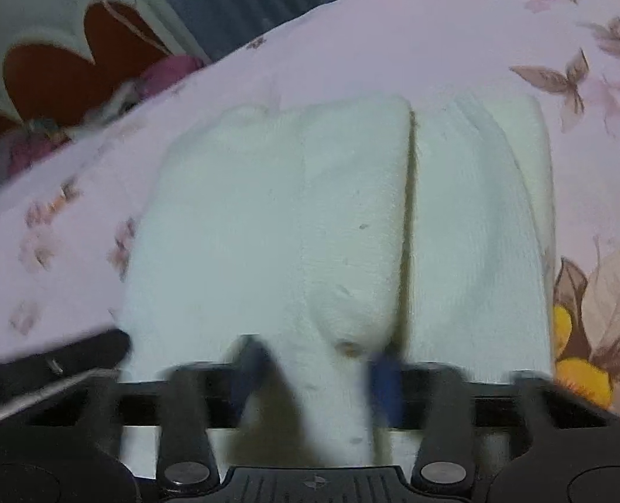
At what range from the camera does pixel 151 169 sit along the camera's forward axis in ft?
1.241

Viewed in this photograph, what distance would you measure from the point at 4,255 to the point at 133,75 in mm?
1403

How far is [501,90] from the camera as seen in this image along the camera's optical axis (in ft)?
0.712

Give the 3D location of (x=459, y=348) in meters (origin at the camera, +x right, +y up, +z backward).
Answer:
(0.046, -0.030, -0.127)

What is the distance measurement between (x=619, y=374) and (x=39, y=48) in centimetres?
217.6

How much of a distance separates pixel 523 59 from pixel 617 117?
3.06 inches

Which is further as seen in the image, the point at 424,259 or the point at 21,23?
the point at 21,23

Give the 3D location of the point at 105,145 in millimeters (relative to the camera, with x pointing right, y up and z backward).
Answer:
(-258, 132, -491)

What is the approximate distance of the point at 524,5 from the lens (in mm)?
247

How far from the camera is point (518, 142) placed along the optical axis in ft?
0.586

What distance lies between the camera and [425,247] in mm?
152

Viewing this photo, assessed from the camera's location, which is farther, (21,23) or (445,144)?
(21,23)

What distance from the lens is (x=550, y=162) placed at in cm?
17.7

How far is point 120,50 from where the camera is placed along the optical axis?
153.4 centimetres

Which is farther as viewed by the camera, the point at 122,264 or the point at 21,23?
the point at 21,23

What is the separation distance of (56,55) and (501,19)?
6.433ft

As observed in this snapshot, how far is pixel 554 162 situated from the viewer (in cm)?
17.5

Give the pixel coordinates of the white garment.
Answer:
(333, 212)
